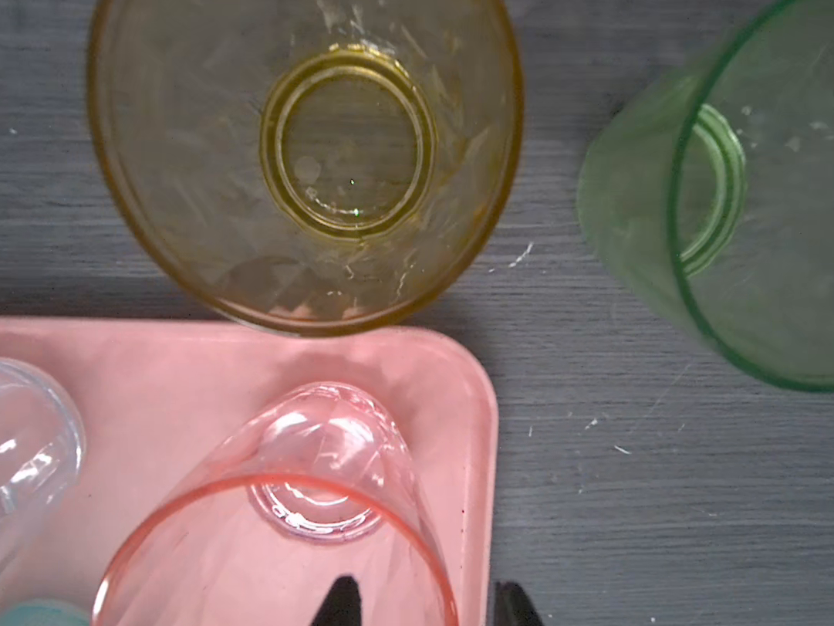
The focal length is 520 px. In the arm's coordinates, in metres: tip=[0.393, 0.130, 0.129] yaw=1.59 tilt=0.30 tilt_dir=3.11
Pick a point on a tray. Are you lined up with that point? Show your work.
Tray: at (166, 385)
Going straight down, the gripper lands at: (421, 394)
Gap right in the image ≈ -0.097 m
Gap up in the image ≈ 0.005 m
Image right, in the arm's axes = (cos(yaw), sin(yaw)) = (cos(1.59), sin(1.59)) = (-0.019, 1.000)
Image up, in the arm's axes = (-sin(yaw), cos(yaw)) = (-1.000, -0.019)
Move = gap right × image right + gap up × image up = -0.097 × (-0.019, 1.000) + 0.005 × (-1.000, -0.019) = (-0.003, -0.097) m
New position = tip + move = (0.393, 0.130) + (-0.003, -0.097) = (0.390, 0.033) m
Length of the move = √((-0.003)² + (-0.097)²) = 0.097 m
Lined up (within 0.02 m)? 0.097 ≥ 0.02, so no
